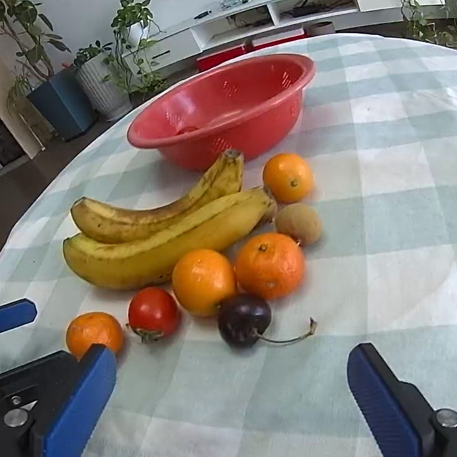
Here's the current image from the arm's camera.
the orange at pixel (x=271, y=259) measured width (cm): 3.8
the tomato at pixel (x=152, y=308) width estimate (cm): 3.1
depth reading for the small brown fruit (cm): 20.4
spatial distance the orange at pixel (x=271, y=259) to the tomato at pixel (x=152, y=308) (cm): 7.5
